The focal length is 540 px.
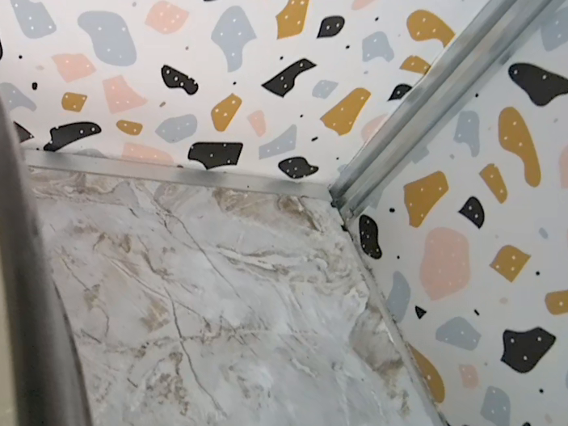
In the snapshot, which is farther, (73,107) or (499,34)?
(499,34)

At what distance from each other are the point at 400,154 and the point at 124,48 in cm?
30.8

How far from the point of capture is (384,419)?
474mm

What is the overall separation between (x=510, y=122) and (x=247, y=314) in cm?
27.4

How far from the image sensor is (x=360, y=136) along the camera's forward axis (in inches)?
24.47

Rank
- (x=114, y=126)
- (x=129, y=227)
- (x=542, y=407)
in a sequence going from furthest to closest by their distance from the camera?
1. (x=542, y=407)
2. (x=114, y=126)
3. (x=129, y=227)

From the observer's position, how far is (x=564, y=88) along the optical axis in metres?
0.531

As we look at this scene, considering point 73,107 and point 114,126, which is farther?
point 114,126

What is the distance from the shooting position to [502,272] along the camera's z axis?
55.4 cm

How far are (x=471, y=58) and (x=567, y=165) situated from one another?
10.8 cm

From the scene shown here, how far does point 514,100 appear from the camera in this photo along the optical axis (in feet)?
1.831

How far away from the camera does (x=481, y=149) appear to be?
57.5 centimetres

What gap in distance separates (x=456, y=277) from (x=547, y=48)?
0.191m

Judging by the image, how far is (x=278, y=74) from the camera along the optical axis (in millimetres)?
518

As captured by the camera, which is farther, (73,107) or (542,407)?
(542,407)

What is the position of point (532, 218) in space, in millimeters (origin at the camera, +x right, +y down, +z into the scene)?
(182, 4, 540)

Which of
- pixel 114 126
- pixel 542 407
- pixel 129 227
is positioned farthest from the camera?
pixel 542 407

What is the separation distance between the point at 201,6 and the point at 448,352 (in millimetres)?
369

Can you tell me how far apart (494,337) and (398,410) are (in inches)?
4.53

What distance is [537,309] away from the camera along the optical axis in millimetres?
532

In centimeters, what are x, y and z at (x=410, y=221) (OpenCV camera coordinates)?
(11.2, 0.8, 62.6)

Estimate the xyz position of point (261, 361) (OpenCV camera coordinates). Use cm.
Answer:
(-2.2, 10.7, 43.9)

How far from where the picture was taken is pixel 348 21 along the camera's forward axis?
0.506 metres
